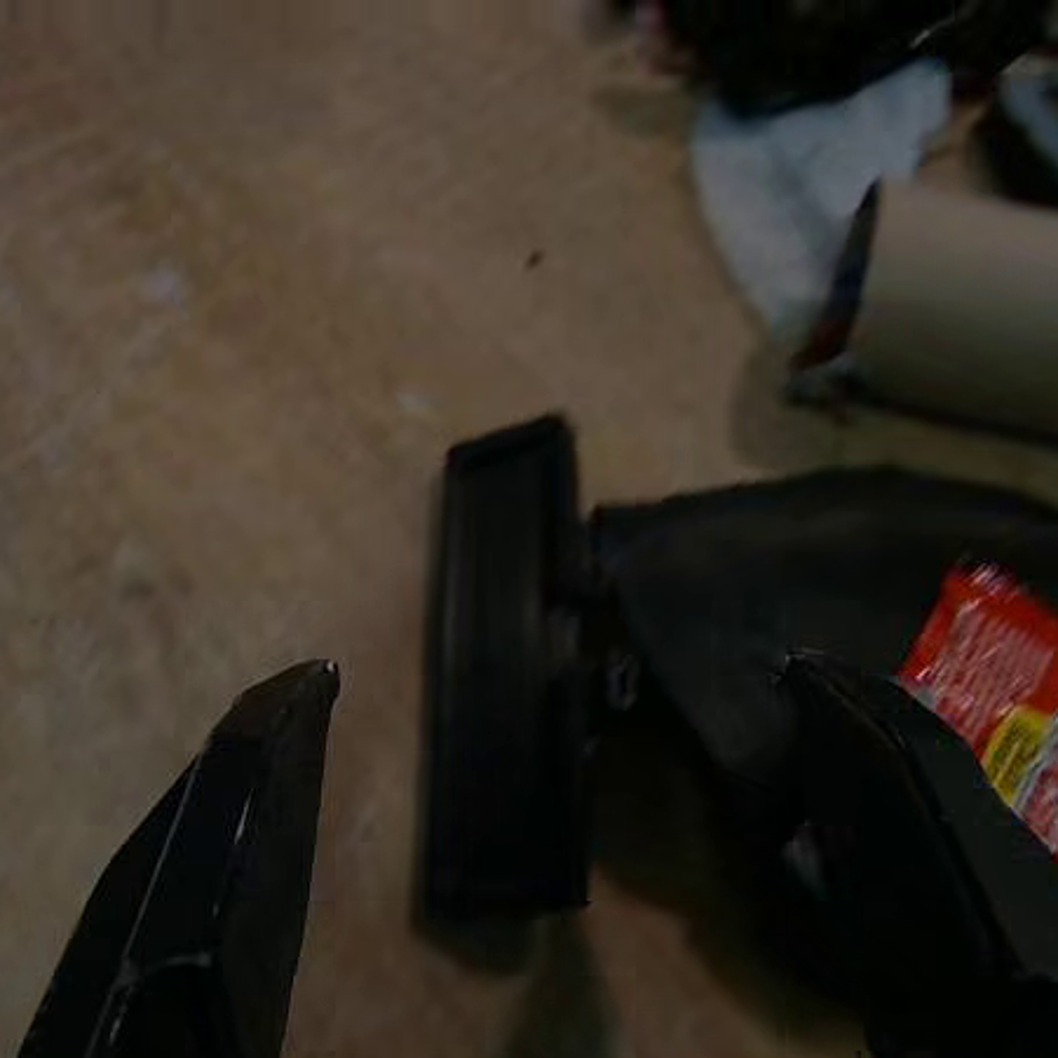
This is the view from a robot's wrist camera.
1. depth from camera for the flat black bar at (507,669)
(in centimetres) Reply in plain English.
The flat black bar at (507,669) has a depth from the camera of 13.7 centimetres.
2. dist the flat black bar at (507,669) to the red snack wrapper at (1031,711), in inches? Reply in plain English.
In the real scene, the flat black bar at (507,669) and the red snack wrapper at (1031,711) are separated by 2.8 inches, point to point.
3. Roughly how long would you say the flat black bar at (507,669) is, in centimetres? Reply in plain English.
Tip to tip, the flat black bar at (507,669) measures about 7.6 centimetres.
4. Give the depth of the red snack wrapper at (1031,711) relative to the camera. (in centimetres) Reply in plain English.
The red snack wrapper at (1031,711) is at a depth of 12.8 centimetres.
